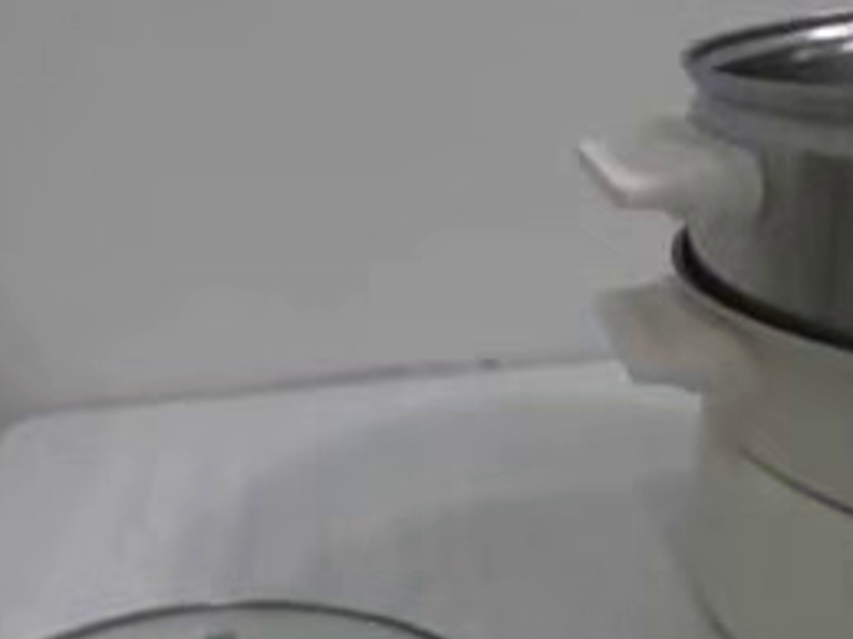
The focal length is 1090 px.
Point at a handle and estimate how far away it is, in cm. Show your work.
Position in the image: (666, 169)
Opposite edges: (587, 171), (759, 171)
Span in pixels = 759 − 587 = 172 px
True span ≈ 5.4 cm
Distance = focal length × true span ÷ span in pixels = 1090 × 5.4 ÷ 172 = 34.2 cm
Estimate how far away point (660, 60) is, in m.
0.646
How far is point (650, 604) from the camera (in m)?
0.463
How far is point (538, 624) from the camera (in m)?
0.460
